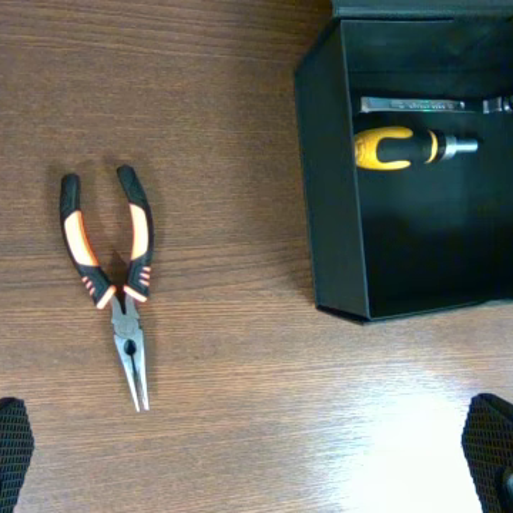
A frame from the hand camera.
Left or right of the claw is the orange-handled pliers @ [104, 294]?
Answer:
left
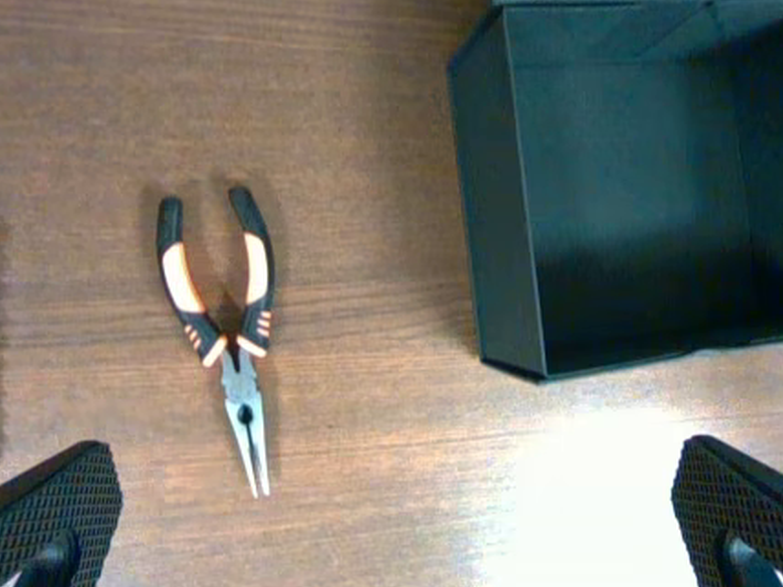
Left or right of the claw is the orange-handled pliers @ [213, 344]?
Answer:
left
